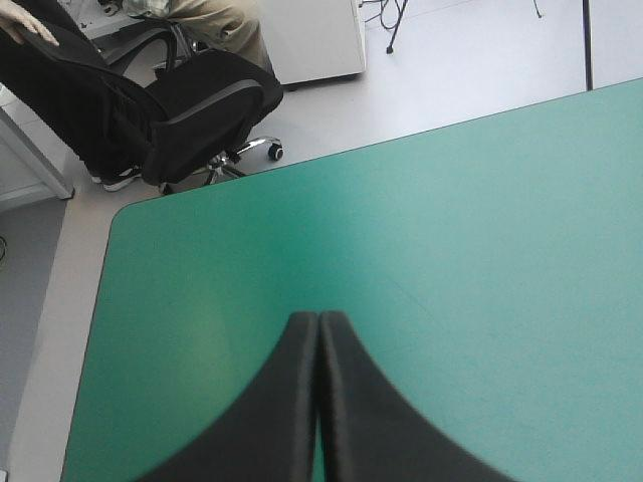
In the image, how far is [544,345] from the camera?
19.64 inches

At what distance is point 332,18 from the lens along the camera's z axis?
6.333ft

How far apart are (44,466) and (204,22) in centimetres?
152.2

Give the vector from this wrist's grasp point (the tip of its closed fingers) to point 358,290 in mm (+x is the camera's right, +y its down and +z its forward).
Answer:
(46, 57, 466)

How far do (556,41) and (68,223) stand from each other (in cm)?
212.7

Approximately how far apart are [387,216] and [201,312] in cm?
26.5

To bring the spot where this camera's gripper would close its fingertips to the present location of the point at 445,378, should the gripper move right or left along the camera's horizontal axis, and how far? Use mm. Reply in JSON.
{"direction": "right", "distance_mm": 127}

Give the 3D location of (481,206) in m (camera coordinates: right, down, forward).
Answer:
(0.205, -0.012, 0.623)

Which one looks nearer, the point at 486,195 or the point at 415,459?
the point at 415,459

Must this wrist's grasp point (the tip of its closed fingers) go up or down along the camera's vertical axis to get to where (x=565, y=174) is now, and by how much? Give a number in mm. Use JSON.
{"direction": "up", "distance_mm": 84}

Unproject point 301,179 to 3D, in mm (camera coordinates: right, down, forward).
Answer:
(-23, -54, 724)

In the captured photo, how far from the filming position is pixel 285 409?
0.076 metres

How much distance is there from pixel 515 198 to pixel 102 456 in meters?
0.555

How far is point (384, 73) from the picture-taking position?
212.1 cm

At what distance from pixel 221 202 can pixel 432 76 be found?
1539 mm

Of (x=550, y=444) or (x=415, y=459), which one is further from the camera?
(x=550, y=444)

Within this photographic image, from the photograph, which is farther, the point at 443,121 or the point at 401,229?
the point at 443,121

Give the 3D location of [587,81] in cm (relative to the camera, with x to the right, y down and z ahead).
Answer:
(91.7, -45.8, 170.8)

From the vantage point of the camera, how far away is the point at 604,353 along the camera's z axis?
0.482 meters

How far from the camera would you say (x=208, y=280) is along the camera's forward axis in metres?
0.645

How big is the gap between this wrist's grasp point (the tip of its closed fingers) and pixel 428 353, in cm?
43.2

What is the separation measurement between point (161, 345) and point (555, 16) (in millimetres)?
2122

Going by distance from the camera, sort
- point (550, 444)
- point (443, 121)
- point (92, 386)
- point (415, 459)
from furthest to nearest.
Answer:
point (443, 121) → point (92, 386) → point (550, 444) → point (415, 459)

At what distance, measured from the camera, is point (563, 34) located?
1992mm

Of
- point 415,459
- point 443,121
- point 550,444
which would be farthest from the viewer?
point 443,121

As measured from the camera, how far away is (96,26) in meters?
2.125

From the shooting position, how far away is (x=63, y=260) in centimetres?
199.9
